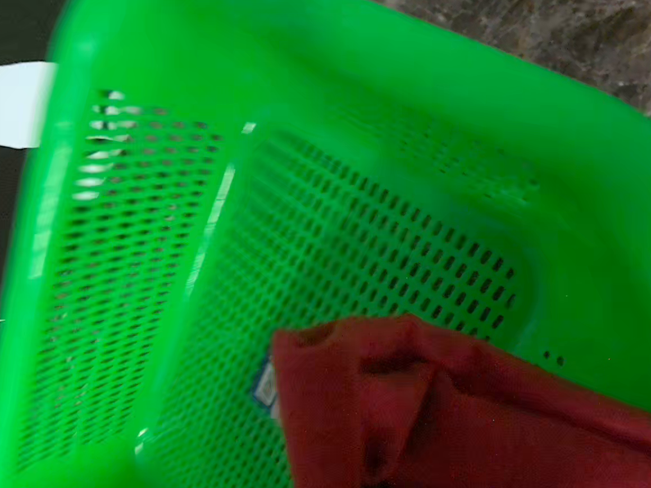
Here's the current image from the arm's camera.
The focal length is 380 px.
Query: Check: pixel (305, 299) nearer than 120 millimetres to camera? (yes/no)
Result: No.
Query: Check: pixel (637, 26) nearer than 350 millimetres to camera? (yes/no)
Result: Yes.
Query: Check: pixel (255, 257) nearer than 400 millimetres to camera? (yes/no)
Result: Yes.
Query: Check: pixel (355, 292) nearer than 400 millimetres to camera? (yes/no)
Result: Yes.
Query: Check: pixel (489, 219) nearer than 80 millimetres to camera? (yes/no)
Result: No.
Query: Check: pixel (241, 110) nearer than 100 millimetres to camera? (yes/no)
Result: No.
